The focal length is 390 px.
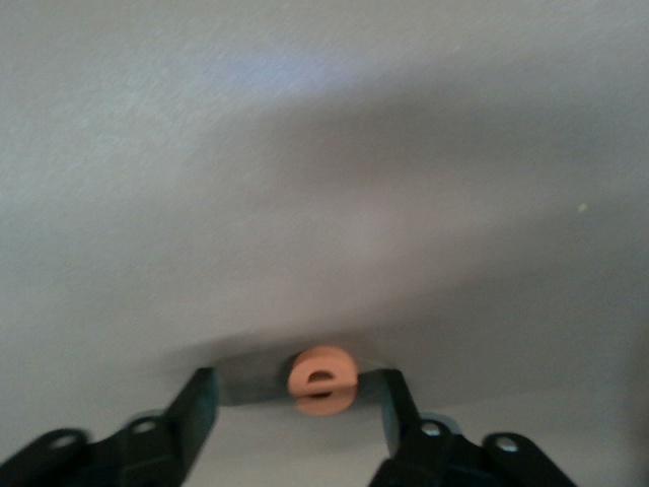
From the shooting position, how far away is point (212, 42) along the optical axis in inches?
4.70

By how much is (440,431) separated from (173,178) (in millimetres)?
115

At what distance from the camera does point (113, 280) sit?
0.478ft

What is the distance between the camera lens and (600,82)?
0.117 metres

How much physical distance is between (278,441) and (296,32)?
0.154 m

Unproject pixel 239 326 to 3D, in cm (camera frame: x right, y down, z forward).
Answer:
(-3.3, 3.1, 14.8)

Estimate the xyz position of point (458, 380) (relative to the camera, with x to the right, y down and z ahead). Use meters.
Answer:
(0.051, 0.052, 0.150)

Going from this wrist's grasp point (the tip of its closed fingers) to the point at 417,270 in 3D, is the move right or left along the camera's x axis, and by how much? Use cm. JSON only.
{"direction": "right", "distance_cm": 4.2}

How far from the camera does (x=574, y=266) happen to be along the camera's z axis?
0.134 metres

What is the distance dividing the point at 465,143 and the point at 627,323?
0.089 metres

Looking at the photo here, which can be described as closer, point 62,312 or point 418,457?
point 418,457

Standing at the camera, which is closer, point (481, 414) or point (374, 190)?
point (374, 190)

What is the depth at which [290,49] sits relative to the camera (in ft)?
0.389

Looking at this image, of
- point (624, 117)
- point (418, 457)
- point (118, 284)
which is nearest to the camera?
point (418, 457)

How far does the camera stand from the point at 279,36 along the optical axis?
0.387 ft

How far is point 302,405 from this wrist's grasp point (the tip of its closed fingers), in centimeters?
1.7

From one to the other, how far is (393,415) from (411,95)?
10.1 cm

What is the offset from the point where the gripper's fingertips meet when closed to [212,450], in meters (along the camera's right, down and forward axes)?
(-0.038, 0.029, 0.004)

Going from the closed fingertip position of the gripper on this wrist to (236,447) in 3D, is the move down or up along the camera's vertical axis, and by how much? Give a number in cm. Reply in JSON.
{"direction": "down", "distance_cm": 2.7}

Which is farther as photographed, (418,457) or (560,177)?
(560,177)

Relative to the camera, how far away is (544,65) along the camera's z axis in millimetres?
116

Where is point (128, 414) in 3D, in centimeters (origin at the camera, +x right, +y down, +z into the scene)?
(-8.4, 7.2, 16.4)

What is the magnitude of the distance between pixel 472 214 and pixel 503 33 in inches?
2.15

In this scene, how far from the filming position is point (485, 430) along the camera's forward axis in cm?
15.7

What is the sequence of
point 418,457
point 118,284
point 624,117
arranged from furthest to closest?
point 118,284 → point 624,117 → point 418,457

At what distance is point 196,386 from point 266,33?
0.119 m

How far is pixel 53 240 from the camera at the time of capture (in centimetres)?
14.2
